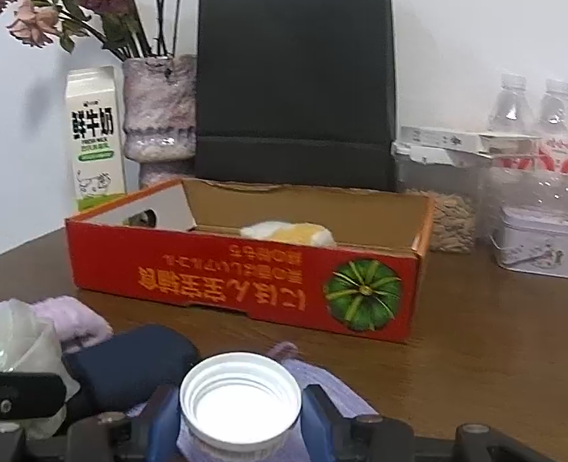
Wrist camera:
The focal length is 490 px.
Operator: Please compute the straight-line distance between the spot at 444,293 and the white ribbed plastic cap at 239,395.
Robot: 35.4 cm
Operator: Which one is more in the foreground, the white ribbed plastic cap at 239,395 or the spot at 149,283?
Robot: the white ribbed plastic cap at 239,395
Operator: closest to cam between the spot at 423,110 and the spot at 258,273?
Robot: the spot at 258,273
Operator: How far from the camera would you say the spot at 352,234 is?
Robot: 58.5 cm
